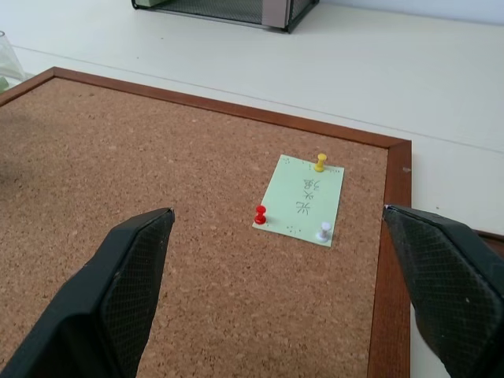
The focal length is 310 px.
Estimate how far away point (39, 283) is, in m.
0.168
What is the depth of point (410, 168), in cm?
23.7
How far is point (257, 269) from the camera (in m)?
0.177
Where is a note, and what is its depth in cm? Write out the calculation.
Position in the image: (303, 198)
Edges: (265, 192), (338, 207)
Size in the image = √((338 − 265)² + (207 − 192)²) = 75 px
Actual size ≈ 5.1 cm
Distance from the camera = focal length × actual size ÷ size in the image = 310 × 5.1 ÷ 75 = 21.1 cm
